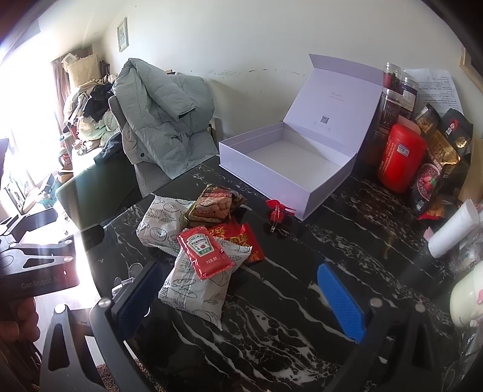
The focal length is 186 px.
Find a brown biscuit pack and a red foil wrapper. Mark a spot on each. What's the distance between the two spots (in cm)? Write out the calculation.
Brown biscuit pack: at (215, 203), depth ≈ 25.5 cm
Red foil wrapper: at (244, 241), depth ≈ 22.8 cm
Offset across the image ≈ 6.1 cm
Depth offset = 25.5 - 22.8 = 2.7 cm
Straight-line distance = √(offset across the image² + depth offset²) = √(6.1² + 2.7²) = 6.7 cm
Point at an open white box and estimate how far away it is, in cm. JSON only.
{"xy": [289, 180], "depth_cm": 27.2}
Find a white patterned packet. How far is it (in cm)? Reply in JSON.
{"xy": [196, 289], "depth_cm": 17.2}
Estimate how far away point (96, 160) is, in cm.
73.6
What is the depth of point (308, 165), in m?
0.405
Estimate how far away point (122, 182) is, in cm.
91.1
